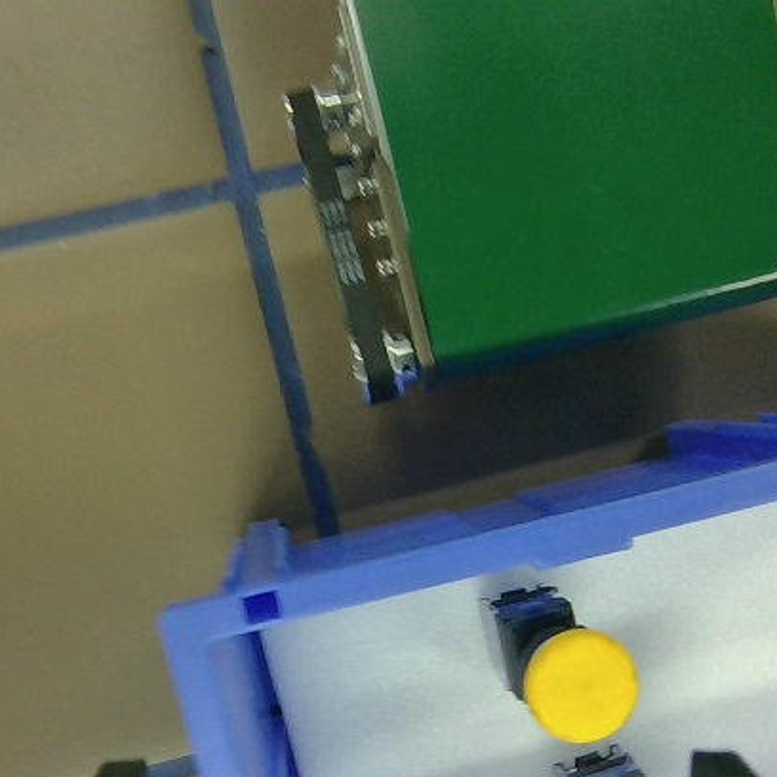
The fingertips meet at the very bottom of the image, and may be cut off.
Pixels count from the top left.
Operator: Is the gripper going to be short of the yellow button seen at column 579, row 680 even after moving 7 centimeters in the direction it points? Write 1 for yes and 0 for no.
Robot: 1
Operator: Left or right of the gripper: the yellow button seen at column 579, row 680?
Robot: Right.
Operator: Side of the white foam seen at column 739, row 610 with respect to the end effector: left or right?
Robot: Right.
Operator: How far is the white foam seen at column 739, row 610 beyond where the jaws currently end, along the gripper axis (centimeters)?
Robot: 21.7 centimeters.
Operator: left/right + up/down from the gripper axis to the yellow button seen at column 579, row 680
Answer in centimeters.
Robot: 6.5 centimeters right, 3.2 centimeters down.
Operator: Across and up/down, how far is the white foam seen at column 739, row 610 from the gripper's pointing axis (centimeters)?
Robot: 15.5 centimeters right, 3.2 centimeters down.
